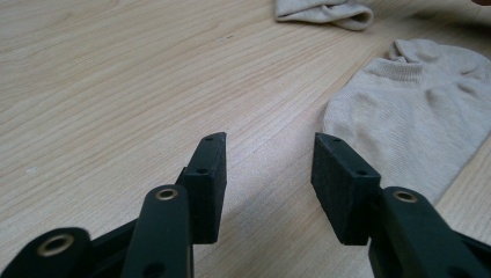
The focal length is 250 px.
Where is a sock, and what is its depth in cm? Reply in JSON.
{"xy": [408, 112], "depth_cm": 15.2}
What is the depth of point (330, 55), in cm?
20.1
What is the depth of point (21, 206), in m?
0.121
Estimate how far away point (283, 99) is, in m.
0.170
